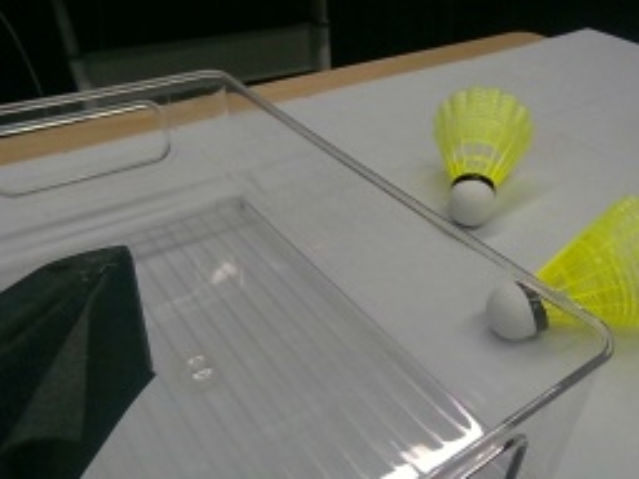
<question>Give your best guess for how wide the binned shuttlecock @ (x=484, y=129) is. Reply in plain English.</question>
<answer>Approximately 5.2 centimetres.</answer>
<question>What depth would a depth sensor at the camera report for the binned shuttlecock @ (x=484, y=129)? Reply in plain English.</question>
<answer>32.1 centimetres.</answer>
